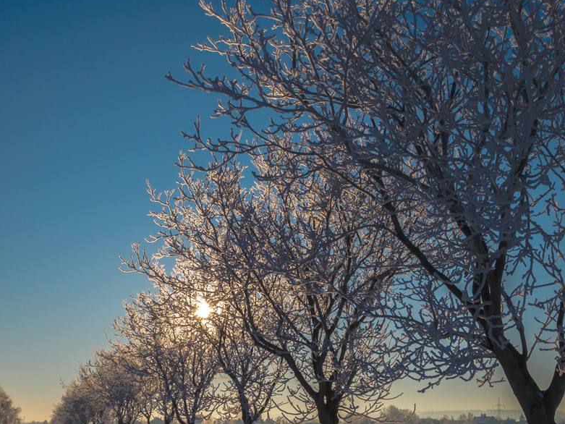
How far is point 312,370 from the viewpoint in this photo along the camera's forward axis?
14.1m

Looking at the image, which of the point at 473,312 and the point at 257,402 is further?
the point at 257,402

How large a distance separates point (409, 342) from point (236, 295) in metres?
7.62

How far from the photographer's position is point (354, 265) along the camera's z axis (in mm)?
12407

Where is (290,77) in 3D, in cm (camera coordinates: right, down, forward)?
(12, -160, 729)

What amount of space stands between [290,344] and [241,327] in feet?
9.88

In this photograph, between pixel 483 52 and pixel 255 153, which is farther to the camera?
pixel 255 153

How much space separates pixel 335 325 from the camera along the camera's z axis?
1254 centimetres

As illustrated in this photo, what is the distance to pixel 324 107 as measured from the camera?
7.24 meters

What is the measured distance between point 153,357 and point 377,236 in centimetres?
1929

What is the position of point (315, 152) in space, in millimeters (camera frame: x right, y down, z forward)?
(380, -665, 6807)

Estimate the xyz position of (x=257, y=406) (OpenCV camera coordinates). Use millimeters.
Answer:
(-730, 5942, 18623)

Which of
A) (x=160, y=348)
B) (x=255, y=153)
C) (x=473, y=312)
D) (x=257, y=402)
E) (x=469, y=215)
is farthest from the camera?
(x=160, y=348)

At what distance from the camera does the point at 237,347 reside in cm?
1851

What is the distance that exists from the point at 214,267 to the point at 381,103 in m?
5.92

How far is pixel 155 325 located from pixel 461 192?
20.6m

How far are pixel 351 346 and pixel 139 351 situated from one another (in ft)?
60.6

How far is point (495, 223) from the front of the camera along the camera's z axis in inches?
217

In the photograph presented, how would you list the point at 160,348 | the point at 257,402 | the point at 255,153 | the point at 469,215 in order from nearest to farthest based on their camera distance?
1. the point at 469,215
2. the point at 255,153
3. the point at 257,402
4. the point at 160,348

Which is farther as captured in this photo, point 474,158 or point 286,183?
point 286,183

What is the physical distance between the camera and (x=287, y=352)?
1034cm

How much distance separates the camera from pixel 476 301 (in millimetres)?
6393

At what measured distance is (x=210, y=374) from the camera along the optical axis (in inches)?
1024
